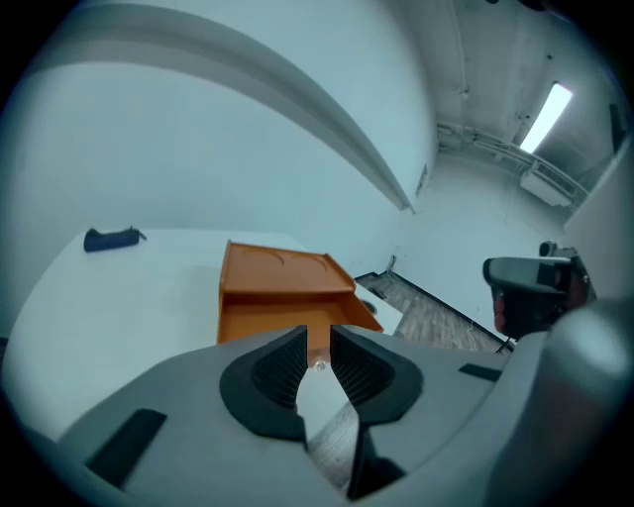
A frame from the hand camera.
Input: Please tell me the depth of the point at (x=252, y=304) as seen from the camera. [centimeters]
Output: It's roughly 23.8cm from the lens.
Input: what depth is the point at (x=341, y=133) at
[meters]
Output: 0.849m or so.
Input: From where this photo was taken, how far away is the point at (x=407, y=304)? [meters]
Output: Roughly 2.098m.
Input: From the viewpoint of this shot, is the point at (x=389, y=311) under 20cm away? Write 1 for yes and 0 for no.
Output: 0
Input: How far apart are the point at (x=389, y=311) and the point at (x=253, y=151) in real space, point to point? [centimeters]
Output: About 84.5cm.
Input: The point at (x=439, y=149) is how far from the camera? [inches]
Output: That's 89.0in.
